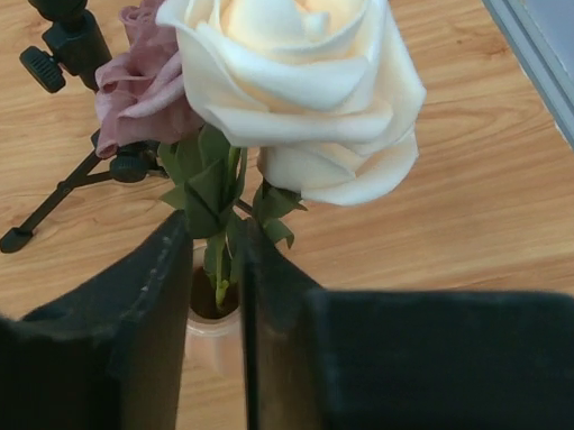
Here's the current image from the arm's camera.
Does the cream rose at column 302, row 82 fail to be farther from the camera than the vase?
Yes.
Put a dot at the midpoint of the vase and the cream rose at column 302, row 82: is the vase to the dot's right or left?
Left.
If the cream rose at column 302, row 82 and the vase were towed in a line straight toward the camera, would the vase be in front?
No.
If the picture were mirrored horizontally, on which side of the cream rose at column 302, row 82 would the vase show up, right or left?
Right.
